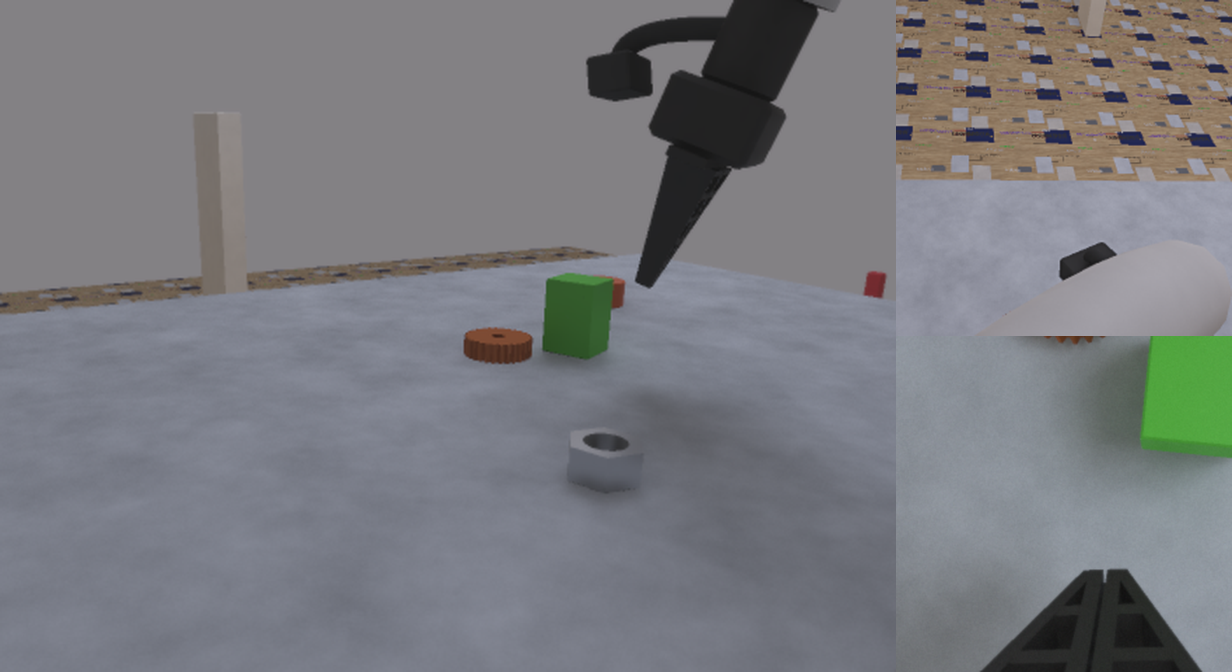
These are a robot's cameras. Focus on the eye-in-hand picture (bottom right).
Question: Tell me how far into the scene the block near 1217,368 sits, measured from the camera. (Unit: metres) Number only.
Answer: 0.115

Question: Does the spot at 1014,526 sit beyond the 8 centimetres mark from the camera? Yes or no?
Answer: yes

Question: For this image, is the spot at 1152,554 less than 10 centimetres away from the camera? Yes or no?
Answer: no

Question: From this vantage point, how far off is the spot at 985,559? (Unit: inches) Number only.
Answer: 7.2

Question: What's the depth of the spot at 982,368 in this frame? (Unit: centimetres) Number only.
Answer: 17.9

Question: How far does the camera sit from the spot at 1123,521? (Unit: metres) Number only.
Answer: 0.174

